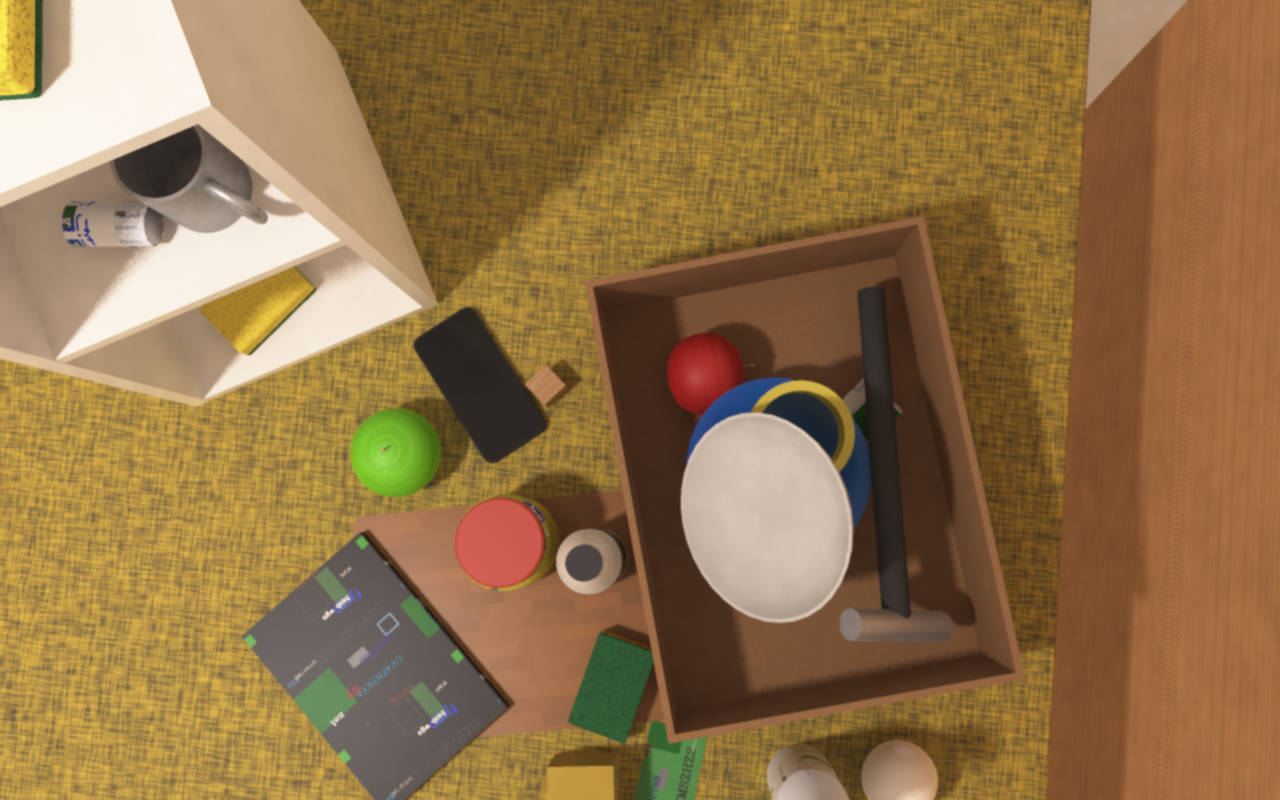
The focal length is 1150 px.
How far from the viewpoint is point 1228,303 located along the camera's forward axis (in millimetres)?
1080

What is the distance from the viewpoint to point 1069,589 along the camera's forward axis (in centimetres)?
145.6

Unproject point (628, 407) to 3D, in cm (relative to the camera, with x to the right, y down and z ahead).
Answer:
(-1.1, 0.7, 110.6)

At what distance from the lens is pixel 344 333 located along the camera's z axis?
1.116 metres

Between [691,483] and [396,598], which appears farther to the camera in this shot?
[396,598]

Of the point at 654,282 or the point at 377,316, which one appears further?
the point at 377,316

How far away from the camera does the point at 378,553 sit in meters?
1.092

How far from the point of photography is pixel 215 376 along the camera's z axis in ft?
3.666

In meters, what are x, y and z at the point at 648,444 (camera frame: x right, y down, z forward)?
(0.008, 0.043, 1.101)

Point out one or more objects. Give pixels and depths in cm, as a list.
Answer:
- book (375, 671): 107.9 cm
- phone (480, 385): 111.0 cm

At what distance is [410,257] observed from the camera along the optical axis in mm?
1075

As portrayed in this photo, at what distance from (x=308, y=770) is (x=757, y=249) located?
642 mm

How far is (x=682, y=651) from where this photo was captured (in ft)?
3.537

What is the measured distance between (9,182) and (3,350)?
0.801 ft

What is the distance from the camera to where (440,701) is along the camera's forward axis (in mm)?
1073

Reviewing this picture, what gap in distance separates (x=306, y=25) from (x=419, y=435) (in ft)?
1.261

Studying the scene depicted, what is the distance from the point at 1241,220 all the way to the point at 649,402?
0.578 metres
